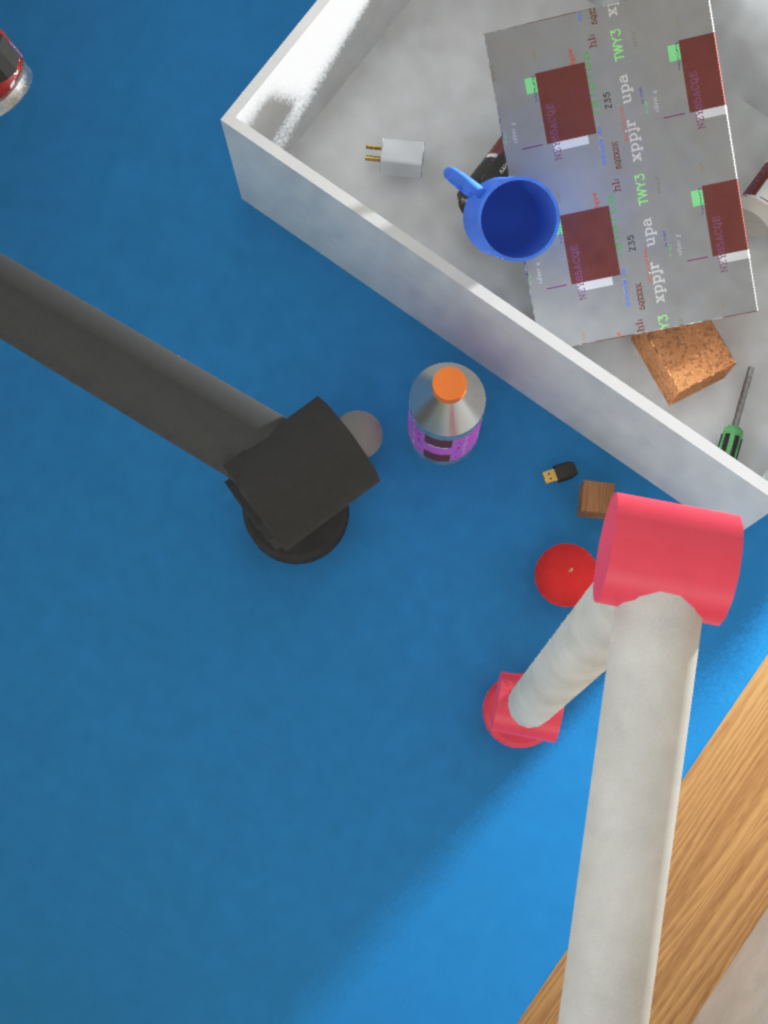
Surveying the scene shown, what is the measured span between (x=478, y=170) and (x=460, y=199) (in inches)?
1.28

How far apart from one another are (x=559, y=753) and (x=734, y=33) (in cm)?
71.5

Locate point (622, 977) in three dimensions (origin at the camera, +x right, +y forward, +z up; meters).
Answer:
(0.104, 0.584, -0.203)

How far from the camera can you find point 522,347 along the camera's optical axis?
1.212 metres

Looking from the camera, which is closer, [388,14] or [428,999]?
[428,999]

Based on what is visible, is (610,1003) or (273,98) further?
(273,98)

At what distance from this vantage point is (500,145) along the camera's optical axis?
130.9 centimetres

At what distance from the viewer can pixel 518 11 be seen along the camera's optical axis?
55.32 inches

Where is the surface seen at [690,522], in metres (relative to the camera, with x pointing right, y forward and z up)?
(0.137, 0.597, -0.005)

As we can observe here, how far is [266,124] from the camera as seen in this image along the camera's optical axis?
4.190ft

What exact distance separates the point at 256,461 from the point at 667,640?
40.7 centimetres

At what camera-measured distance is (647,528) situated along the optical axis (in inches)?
23.37

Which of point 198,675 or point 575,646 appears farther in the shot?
point 198,675

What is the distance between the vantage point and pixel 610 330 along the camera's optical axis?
1.236 metres

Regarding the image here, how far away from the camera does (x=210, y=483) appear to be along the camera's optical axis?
131.5 centimetres

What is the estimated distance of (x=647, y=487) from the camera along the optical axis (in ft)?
4.300

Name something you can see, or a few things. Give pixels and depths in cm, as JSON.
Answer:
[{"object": "box", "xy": [684, 358], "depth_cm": 127.9}, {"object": "charger", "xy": [399, 157], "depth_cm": 133.8}]

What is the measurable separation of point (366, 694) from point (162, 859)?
24.4 cm
